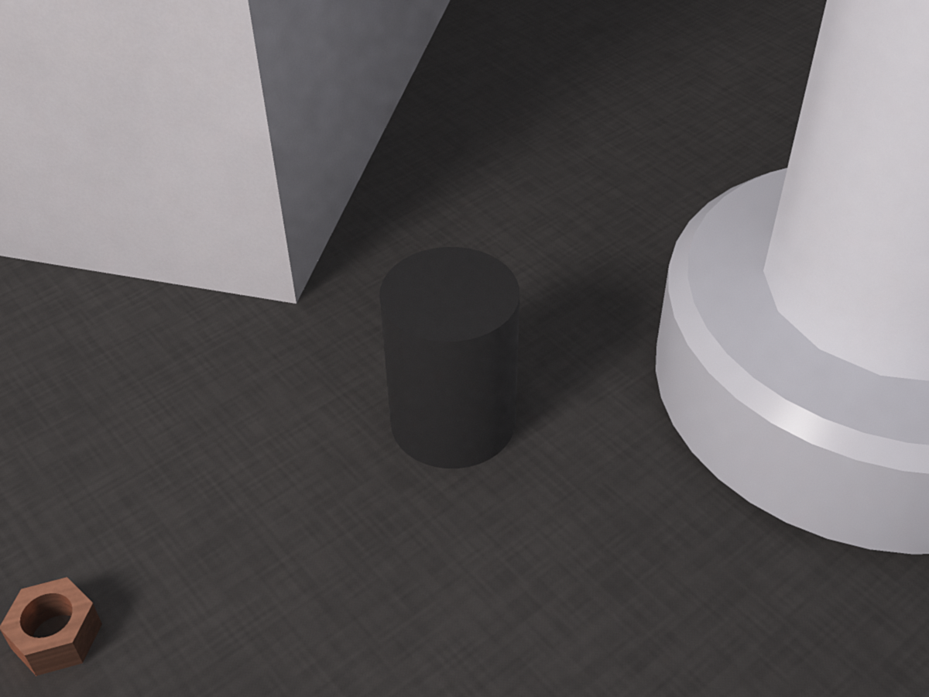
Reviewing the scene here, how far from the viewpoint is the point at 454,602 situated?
9.48 inches

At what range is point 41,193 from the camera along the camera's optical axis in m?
0.30

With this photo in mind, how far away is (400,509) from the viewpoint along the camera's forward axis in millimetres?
258

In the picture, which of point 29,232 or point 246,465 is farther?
point 29,232

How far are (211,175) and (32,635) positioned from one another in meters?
0.12

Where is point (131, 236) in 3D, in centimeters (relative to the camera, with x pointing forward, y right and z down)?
(30.4, -8.9, -3.0)

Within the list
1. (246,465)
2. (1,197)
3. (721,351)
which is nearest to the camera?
(721,351)

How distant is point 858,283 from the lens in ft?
0.75

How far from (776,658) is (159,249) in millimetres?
187

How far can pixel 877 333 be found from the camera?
0.23 metres

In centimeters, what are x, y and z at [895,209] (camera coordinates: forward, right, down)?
(21.2, 8.1, -2.6)

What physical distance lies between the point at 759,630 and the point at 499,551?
0.06 meters

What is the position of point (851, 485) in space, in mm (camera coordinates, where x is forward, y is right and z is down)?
(233, 80, 28)

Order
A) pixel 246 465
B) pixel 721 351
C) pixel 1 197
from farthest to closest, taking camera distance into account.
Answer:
pixel 1 197, pixel 246 465, pixel 721 351

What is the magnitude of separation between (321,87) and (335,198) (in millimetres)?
38

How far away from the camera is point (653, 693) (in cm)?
22.6

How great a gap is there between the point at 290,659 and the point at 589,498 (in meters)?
0.08

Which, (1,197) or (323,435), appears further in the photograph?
(1,197)

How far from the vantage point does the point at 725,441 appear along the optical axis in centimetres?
25.0

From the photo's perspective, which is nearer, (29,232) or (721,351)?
(721,351)

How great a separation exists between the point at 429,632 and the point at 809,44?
0.872 feet

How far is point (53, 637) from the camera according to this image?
0.23 m

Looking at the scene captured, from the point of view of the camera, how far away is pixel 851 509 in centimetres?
23.8
